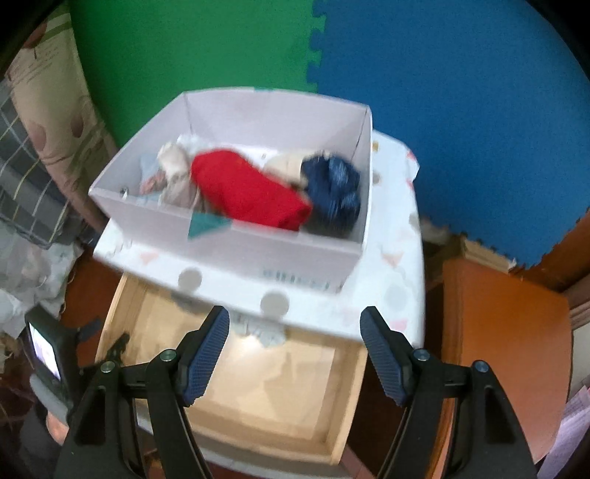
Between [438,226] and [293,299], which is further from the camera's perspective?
[438,226]

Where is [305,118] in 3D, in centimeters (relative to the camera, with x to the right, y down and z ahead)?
(1.5, -17.7, 26.8)

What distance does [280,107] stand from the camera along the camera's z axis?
0.26m

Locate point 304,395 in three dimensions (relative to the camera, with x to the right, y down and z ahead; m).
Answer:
(0.016, 0.216, 0.292)

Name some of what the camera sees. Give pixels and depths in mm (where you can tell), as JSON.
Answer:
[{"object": "white patterned cloth", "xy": [395, 265], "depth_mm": 252}, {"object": "white box", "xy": [229, 240], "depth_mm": 172}, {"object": "drawer", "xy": [347, 416], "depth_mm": 225}, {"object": "orange-brown cabinet", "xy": [505, 332]}]

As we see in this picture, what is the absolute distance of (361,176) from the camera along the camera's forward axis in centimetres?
20.5

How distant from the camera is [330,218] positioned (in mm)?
183

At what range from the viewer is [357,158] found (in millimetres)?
257

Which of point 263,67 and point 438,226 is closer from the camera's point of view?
point 263,67

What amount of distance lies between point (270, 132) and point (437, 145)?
0.33m

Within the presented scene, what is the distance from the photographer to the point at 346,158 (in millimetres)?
310

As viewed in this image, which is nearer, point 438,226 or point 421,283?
point 421,283

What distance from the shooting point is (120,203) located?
0.533 ft

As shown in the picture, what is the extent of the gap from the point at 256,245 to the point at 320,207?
0.194 feet

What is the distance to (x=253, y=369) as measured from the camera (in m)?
0.31

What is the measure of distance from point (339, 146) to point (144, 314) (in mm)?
420

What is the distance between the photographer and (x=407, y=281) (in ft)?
0.80

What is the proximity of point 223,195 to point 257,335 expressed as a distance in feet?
0.71
